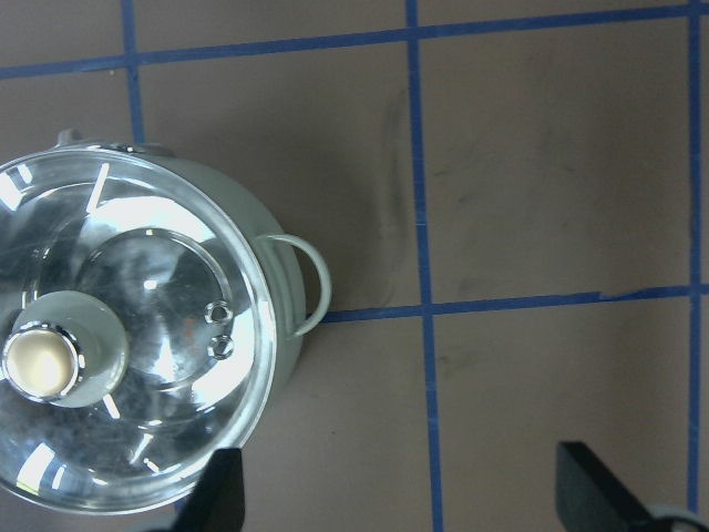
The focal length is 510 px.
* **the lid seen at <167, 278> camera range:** 39cm.
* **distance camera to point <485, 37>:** 43cm.
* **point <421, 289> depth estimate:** 46cm.
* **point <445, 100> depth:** 44cm.
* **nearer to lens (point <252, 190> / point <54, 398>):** Point <54, 398>.
